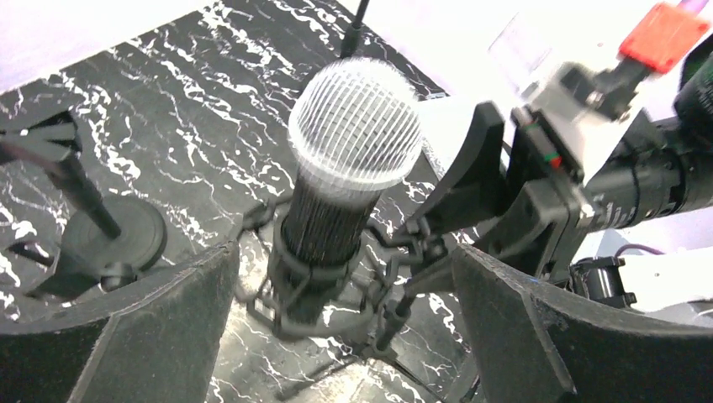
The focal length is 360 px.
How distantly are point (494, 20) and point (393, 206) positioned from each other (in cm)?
37.6

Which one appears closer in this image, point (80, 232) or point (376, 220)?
point (80, 232)

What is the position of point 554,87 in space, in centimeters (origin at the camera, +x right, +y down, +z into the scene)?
(8.2, -4.7, 14.4)

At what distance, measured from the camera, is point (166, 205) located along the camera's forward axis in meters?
0.476

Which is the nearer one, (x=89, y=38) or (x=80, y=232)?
(x=80, y=232)

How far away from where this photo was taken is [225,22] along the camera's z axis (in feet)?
2.094

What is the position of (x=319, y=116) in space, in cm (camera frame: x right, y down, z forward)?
(-1.1, -3.1, 12.7)

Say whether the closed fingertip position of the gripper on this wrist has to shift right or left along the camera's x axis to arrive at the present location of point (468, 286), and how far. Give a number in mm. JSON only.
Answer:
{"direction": "right", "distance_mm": 45}

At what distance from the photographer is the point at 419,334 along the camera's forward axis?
1.658ft

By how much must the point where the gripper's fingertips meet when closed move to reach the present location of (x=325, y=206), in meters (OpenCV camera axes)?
(-0.008, -0.017, 0.002)

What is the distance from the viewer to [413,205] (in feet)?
1.950

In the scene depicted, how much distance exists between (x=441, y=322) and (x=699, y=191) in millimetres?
381

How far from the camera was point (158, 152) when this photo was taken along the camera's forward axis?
0.503 m

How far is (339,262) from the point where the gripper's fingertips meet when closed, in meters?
0.036

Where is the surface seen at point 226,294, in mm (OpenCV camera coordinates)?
(-46, 34, 136)

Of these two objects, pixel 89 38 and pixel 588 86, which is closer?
pixel 588 86

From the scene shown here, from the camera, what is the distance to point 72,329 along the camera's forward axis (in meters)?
0.061

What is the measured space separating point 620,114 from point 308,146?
0.126m

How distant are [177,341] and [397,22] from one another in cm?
78.7

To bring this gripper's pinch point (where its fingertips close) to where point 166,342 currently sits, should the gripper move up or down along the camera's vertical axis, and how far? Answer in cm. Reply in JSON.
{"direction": "down", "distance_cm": 1.7}

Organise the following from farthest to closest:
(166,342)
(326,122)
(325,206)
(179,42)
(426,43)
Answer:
1. (426,43)
2. (179,42)
3. (325,206)
4. (326,122)
5. (166,342)

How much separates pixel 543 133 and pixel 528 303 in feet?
0.437

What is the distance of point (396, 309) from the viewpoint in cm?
33.0

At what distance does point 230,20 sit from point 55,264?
0.558 m

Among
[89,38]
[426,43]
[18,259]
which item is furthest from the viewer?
[426,43]

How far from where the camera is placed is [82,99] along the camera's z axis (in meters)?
0.501

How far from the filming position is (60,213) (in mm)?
434
